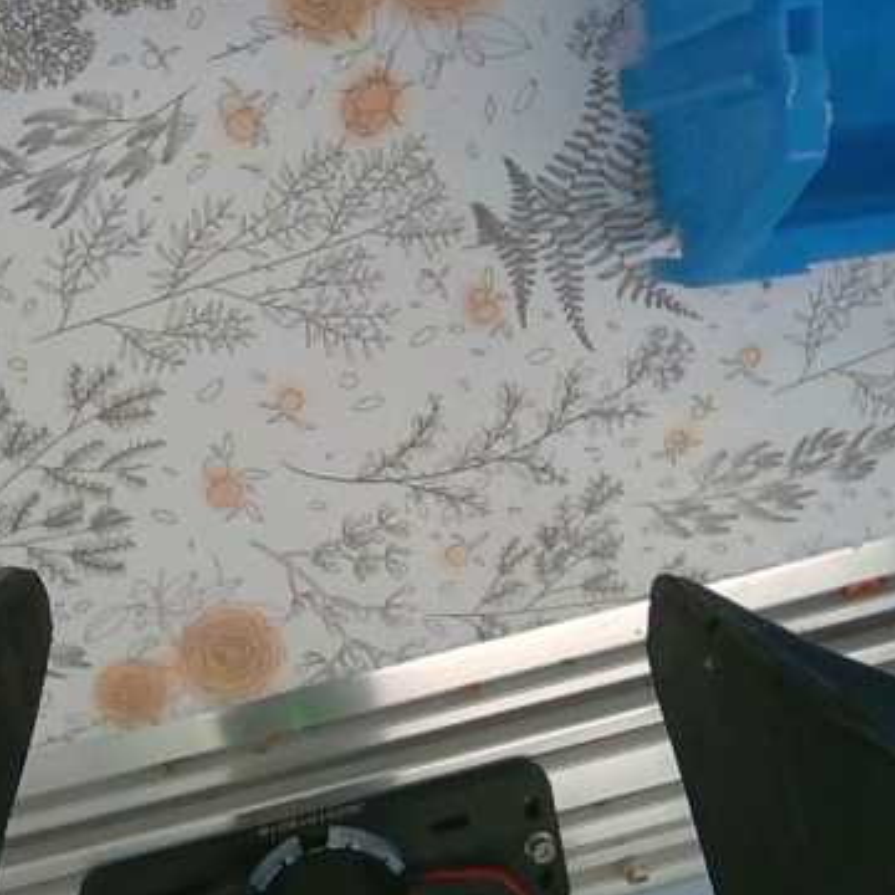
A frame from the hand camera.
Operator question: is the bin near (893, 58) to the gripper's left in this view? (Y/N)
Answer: N.
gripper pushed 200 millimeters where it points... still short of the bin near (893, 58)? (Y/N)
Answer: Y.
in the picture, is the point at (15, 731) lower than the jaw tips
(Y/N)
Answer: Y.
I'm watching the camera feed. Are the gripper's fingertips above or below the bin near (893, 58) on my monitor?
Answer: Below.
